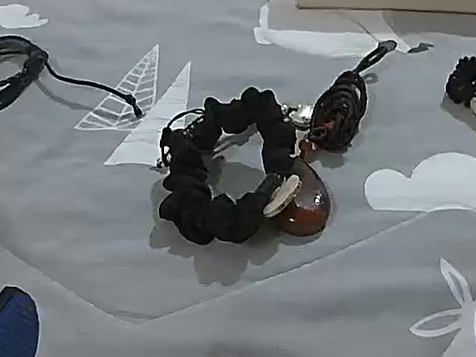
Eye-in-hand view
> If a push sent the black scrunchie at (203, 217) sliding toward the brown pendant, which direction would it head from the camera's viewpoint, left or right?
Right
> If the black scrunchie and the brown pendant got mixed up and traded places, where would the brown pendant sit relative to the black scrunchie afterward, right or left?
Left
